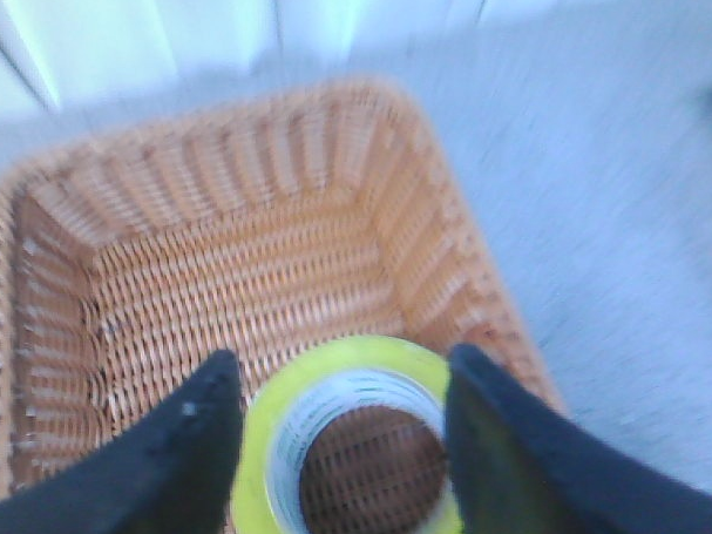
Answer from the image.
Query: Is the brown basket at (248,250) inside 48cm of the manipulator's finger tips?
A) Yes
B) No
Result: A
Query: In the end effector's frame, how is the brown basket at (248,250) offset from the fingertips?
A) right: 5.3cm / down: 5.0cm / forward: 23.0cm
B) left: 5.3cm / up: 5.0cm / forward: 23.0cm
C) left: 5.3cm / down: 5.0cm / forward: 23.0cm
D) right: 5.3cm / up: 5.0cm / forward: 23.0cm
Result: C
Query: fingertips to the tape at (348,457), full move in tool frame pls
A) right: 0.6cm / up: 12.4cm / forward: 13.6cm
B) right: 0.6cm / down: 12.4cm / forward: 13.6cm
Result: B
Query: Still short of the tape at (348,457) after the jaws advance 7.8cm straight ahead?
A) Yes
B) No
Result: A
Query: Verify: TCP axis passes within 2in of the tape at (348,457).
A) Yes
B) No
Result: B
